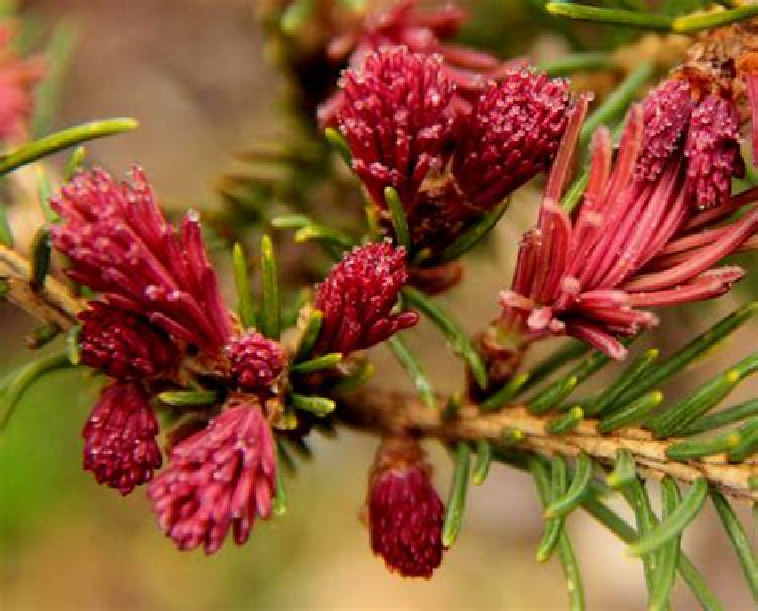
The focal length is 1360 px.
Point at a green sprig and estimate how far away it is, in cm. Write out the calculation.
Position in the image: (269, 291)
Edge pixels: (264, 234), (272, 338)
Size in pixels = √((272 − 264)² + (338 − 234)²) = 104 px
Physical size ≈ 1.1 cm
Distance from the camera = focal length × physical size ÷ size in pixels = 1360 × 1.1 ÷ 104 = 14.4 cm
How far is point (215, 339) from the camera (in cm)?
13.7
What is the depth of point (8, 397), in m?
0.149
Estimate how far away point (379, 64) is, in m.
0.131
